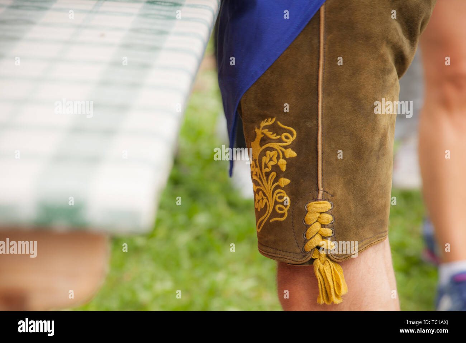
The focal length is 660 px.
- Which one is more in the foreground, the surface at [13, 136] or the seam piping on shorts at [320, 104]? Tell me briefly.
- The surface at [13, 136] is in front.
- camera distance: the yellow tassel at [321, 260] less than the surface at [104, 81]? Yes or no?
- no
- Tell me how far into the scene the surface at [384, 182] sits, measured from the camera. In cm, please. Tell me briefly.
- 76.1 centimeters from the camera.
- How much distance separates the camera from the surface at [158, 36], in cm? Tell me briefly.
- Depth: 61.5 centimeters.
